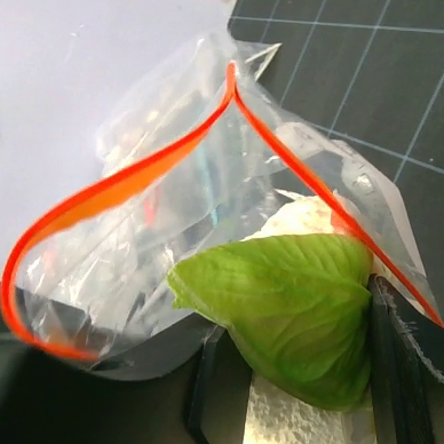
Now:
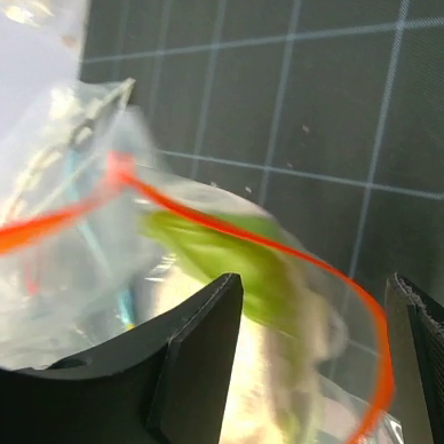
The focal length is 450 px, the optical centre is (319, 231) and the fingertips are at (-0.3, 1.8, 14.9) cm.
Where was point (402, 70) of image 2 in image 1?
out of view
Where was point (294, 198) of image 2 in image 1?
[430, 194]
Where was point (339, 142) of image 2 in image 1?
out of view
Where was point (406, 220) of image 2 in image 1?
out of view
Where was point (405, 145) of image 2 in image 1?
out of view
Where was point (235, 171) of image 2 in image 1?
[370, 153]
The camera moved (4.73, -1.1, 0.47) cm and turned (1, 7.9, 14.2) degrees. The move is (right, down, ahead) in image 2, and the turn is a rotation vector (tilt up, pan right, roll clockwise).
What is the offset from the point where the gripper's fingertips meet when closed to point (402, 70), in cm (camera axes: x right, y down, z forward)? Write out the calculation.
In image 1: out of view, so can't triangulate
Depth by eye ≈ 29.3 cm
Right of the camera = (x − centre x) × depth ÷ focal length = (402 − 319) × 29.3 ÷ 450 = 5.4 cm
Down from the camera = (y − centre y) × depth ÷ focal length = (70 − 231) × 29.3 ÷ 450 = -10.5 cm
Offset = (right, down, depth) − fingertips = (5.4, -10.5, 29.3) − (-0.3, 1.8, 14.9) = (5.7, -12.3, 14.4) cm
Between the fingers? no
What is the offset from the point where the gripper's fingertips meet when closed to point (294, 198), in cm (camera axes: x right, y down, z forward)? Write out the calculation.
In image 1: (430, 194)
Lens distortion: small
Without the rotation = (430, 194) rotated by (-1, -7.9, -14.2) degrees = (355, 185)
Shift in x = 355 − 294 = 61 px
Pixels from centre = 355 − 319 = 36 px
Depth = (focal length × move right − pixels from centre × move ahead) ÷ shift = (450 × 4.73 − 36 × 0.47) ÷ 61 = (2128.5 − 16.92) ÷ 61 = 2111.58 ÷ 61 = 34.6 cm
Right of the camera = (x − centre x) × depth ÷ focal length = (294 − 319) × 34.6 ÷ 450 = -1.9 cm
Down from the camera = (y − centre y) × depth ÷ focal length = (198 − 231) × 34.6 ÷ 450 = -2.5 cm
Offset = (right, down, depth) − fingertips = (-1.9, -2.5, 34.6) − (-0.3, 1.8, 14.9) = (-1.6, -4.3, 19.7) cm
Between the fingers? no
